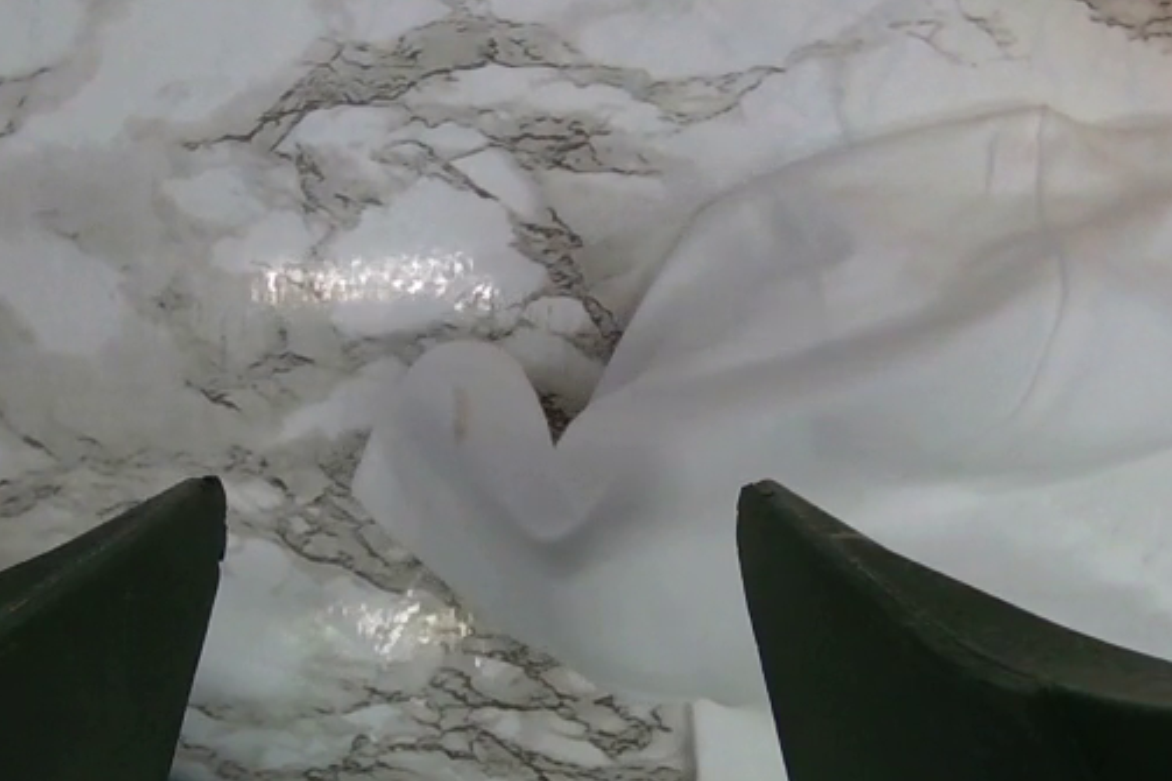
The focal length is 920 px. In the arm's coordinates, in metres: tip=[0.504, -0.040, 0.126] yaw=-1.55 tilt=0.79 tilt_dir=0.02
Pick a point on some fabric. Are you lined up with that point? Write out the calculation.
Fabric: at (1086, 346)
Where the gripper would land if lowered straight down: (495, 429)
Offset right in the picture: about 0.132 m
Offset up in the picture: about 0.022 m
Picture right, in the arm's axes = (cos(yaw), sin(yaw)) = (cos(-1.55), sin(-1.55)) = (0.021, -1.000)
Picture up, in the arm's axes = (-sin(yaw), cos(yaw)) = (1.000, 0.021)
Move = offset right * picture right + offset up * picture up = 0.132 * (0.021, -1.000) + 0.022 * (1.000, 0.021) = (0.025, -0.132) m
Goal = tip + move = (0.504, -0.040) + (0.025, -0.132) = (0.529, -0.172) m
Distance to move = sqrt(0.025^2 + (-0.132)^2) = 0.134 m
Lined up (within 0.02 m)? 0.134 >= 0.02, so no
